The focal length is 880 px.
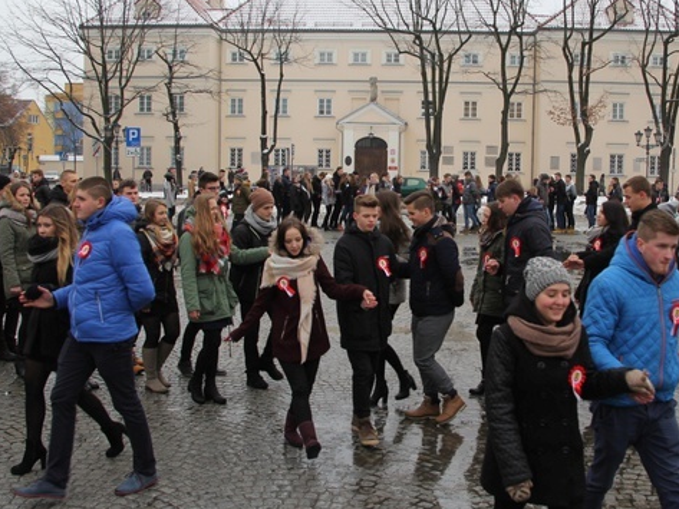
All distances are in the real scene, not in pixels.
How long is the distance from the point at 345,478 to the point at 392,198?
258 centimetres

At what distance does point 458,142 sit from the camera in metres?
63.9

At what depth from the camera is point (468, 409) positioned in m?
7.58

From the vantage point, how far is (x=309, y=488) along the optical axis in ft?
18.9

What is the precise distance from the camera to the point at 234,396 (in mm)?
8078

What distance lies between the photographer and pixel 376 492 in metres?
5.67

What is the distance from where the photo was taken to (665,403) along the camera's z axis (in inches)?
170

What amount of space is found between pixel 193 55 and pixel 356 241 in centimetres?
5904

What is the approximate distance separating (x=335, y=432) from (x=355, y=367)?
0.68m

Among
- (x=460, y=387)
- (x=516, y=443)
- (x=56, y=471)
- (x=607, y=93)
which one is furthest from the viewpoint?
(x=607, y=93)

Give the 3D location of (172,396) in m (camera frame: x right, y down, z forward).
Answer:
(-1.49, 1.28, 8.04)

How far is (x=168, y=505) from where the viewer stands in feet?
18.1

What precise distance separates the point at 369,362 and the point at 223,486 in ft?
4.82

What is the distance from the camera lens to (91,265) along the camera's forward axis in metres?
5.53

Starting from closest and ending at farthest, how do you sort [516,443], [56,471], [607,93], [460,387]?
[516,443]
[56,471]
[460,387]
[607,93]

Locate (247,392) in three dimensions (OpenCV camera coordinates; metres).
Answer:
(-0.85, 1.28, 8.24)

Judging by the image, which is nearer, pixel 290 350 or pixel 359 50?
pixel 290 350

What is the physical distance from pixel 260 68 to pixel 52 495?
50758mm

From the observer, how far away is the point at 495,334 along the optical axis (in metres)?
4.02

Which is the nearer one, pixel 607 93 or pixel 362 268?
pixel 362 268

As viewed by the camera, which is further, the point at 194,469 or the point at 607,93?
the point at 607,93

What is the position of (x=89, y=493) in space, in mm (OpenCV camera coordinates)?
(-1582, 1522, 5722)

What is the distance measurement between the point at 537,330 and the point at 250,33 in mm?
61371
